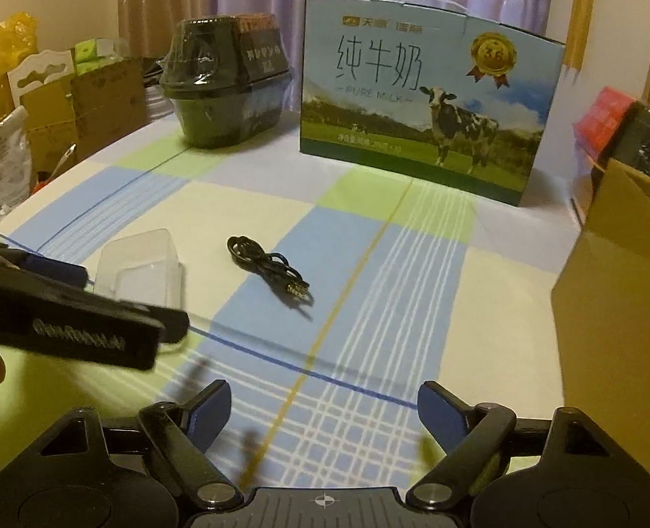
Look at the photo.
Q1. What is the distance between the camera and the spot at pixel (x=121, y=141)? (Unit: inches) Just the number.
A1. 18.9

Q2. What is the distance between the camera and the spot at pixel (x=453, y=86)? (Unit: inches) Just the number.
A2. 13.1

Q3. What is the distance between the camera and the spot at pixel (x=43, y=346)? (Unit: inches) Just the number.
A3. 3.5

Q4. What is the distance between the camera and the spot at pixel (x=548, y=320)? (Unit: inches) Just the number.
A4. 9.7

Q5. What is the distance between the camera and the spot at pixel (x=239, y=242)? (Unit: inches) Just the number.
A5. 11.0

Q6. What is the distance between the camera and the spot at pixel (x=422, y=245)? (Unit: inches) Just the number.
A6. 12.1

